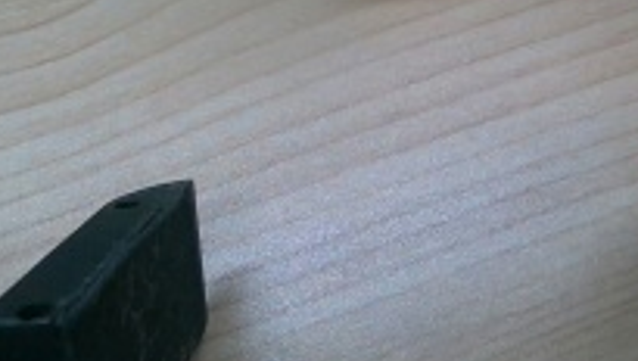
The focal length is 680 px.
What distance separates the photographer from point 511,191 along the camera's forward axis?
0.362 feet

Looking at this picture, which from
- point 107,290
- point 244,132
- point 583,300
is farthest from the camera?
point 244,132

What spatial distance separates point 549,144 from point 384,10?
0.04 metres

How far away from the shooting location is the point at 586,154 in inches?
4.42

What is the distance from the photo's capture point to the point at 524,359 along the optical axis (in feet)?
0.32

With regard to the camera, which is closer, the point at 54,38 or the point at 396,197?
the point at 396,197

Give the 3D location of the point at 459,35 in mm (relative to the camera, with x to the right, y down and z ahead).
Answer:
(27, -28, 127)

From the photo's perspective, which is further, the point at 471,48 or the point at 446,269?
the point at 471,48

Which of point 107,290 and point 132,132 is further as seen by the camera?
point 132,132

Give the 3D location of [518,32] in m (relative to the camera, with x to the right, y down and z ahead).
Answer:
(0.038, -0.028, 0.127)

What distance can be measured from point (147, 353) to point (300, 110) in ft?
0.19

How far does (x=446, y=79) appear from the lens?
0.402 ft

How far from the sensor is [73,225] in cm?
11.5

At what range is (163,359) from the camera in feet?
0.26

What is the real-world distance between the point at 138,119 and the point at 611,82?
0.09m

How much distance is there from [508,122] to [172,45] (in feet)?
0.21

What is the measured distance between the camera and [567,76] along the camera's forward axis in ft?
0.40

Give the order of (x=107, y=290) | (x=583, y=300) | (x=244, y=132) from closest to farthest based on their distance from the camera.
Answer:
1. (x=107, y=290)
2. (x=583, y=300)
3. (x=244, y=132)

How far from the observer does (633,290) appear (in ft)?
0.33

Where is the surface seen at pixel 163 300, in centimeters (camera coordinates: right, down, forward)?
(-1.7, 1.4, 8.0)

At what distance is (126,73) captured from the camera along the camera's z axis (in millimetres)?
130

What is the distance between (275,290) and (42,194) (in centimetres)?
4.4

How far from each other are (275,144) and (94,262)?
0.176 feet
